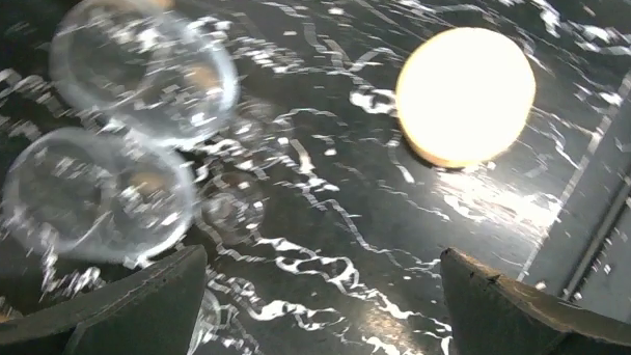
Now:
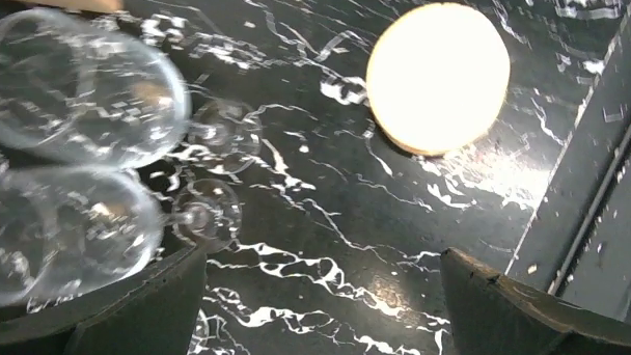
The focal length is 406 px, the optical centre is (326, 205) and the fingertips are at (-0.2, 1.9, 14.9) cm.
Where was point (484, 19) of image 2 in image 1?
[513, 45]
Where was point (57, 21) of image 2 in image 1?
[140, 4]
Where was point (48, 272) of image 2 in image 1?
[94, 231]
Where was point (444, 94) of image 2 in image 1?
[470, 109]
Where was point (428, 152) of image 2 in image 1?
[450, 163]
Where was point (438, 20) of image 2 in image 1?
[468, 42]
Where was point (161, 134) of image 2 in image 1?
[204, 120]
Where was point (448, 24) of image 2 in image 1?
[478, 47]
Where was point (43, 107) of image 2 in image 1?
[113, 79]
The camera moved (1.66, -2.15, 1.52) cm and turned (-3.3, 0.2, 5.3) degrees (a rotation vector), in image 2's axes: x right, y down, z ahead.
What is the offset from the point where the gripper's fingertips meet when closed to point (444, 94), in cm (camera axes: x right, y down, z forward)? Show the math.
In image 1: (470, 109)
Lens distortion: small
With the camera's turn undone = (470, 109) rotated by (3.3, -0.2, -5.3) degrees = (460, 71)
Shift in y = 71 - 94 = -23 px
Pixels from centre = 71 - 205 = -134 px
Depth = (focal length × move down - pixels from centre × move ahead) / shift = (406 × (-2.15) - (-134) × 1.52) / (-23) = (-872.9 - (-203.68)) / (-23) = -669.22 / (-23) = 29.1 cm
Right of the camera = (x - centre x) × depth / focal length = (444 - 326) × 29.1 / 406 = 8.5 cm
Down from the camera = (y - centre y) × depth / focal length = (94 - 205) × 29.1 / 406 = -8.0 cm
Offset = (right, down, depth) - fingertips = (8.5, -8.0, 29.1) - (-0.2, 1.9, 14.9) = (8.7, -9.9, 14.2) cm
Would the fingertips close on that exact spot? no
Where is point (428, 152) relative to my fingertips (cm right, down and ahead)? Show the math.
In image 1: (450, 163)
Lens distortion: small
With the camera's turn undone = (450, 163) rotated by (3.3, -0.2, -5.3) degrees = (444, 128)
Shift in y = 128 - 152 = -24 px
Pixels from centre = 128 - 205 = -77 px
Depth = (focal length × move down - pixels from centre × move ahead) / shift = (406 × (-2.15) - (-77) × 1.52) / (-24) = (-872.9 - (-117.04)) / (-24) = -755.86 / (-24) = 31.5 cm
Right of the camera = (x - centre x) × depth / focal length = (428 - 326) × 31.5 / 406 = 7.9 cm
Down from the camera = (y - centre y) × depth / focal length = (152 - 205) × 31.5 / 406 = -4.1 cm
Offset = (right, down, depth) - fingertips = (7.9, -4.1, 31.5) - (-0.2, 1.9, 14.9) = (8.1, -6.0, 16.6) cm
Would the fingertips close on that exact spot? no
